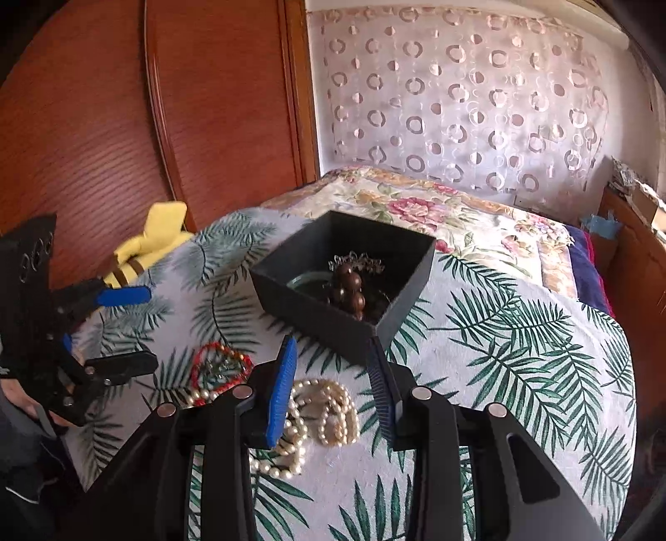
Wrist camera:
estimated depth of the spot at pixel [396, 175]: 1304 millimeters
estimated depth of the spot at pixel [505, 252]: 769 millimeters
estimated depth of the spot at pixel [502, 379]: 168 millimeters
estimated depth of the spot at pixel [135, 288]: 193 millimeters
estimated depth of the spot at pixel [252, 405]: 70 millimeters
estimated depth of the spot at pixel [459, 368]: 185 millimeters
